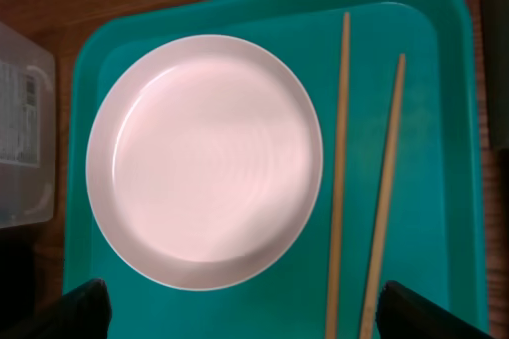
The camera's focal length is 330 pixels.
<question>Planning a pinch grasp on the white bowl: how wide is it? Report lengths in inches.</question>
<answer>7 in, roughly.</answer>
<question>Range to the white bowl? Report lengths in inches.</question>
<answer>I'd estimate 10 in.</answer>
